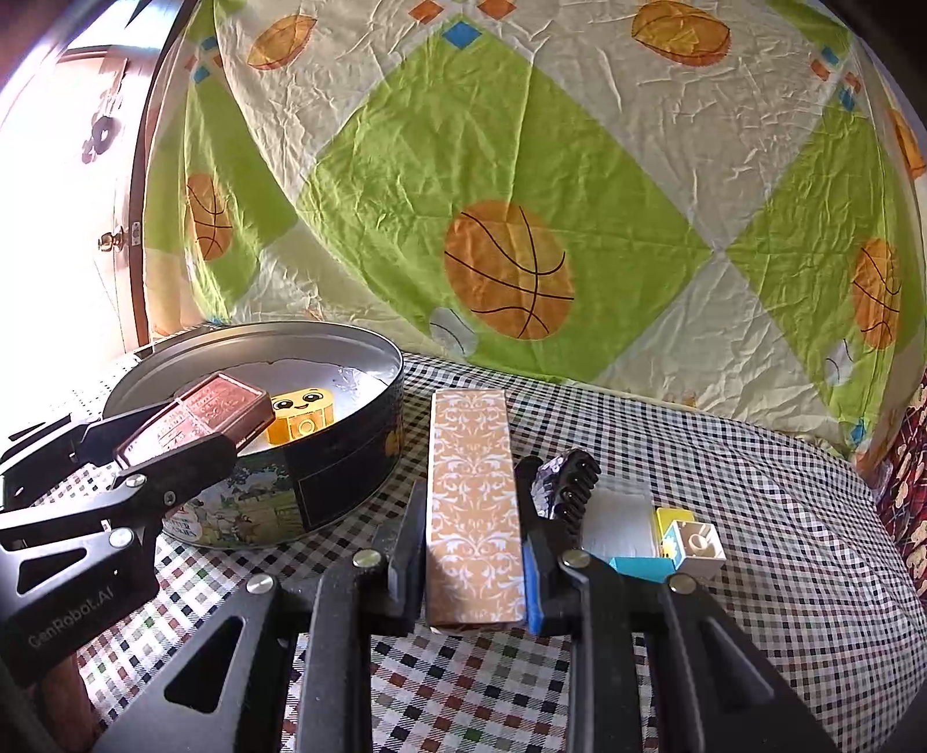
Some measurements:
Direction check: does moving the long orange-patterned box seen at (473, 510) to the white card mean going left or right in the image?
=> Right
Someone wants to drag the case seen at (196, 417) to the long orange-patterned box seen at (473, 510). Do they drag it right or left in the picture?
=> Right
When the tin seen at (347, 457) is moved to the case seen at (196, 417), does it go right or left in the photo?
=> Left
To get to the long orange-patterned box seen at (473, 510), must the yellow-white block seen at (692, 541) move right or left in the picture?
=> Left
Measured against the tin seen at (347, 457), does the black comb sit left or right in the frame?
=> Right
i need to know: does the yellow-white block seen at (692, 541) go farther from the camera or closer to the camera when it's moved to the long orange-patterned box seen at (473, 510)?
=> Closer
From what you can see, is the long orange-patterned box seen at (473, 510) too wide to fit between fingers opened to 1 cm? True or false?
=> True
